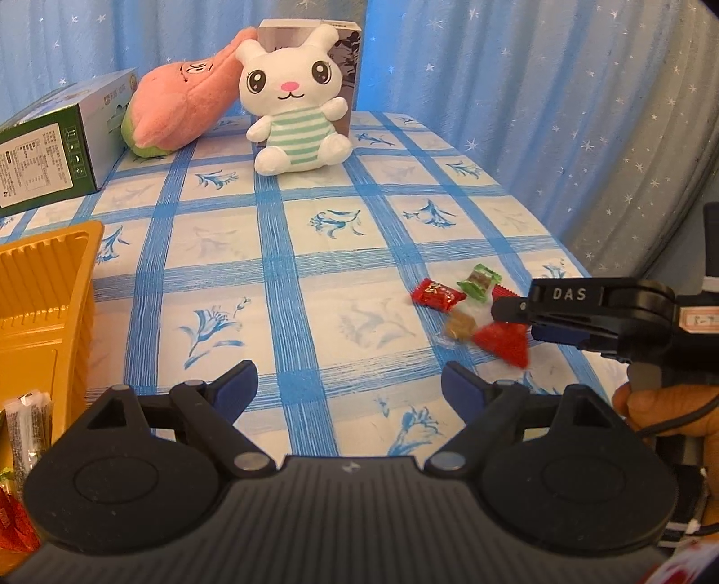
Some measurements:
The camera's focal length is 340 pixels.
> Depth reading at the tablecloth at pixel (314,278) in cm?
28.1
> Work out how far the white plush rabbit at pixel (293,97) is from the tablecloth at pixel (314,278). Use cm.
21.2
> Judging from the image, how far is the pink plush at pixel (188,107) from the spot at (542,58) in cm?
66.8
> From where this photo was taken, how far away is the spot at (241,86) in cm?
33.1
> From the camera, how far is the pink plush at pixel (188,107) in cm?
36.4
